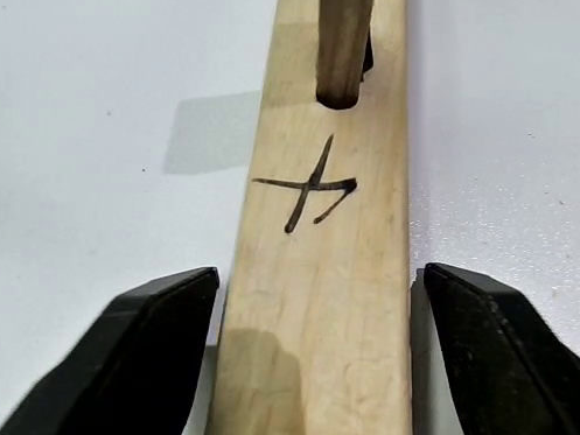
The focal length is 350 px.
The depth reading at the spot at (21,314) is 10.2 centimetres.
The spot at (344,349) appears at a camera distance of 7.2 centimetres.
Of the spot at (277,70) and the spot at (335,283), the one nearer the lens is the spot at (335,283).
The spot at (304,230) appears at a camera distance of 8.7 centimetres.
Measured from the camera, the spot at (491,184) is 10.5 centimetres away.
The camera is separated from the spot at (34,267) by 10.8 centimetres.
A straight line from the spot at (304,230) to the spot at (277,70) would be 5.1 centimetres long.
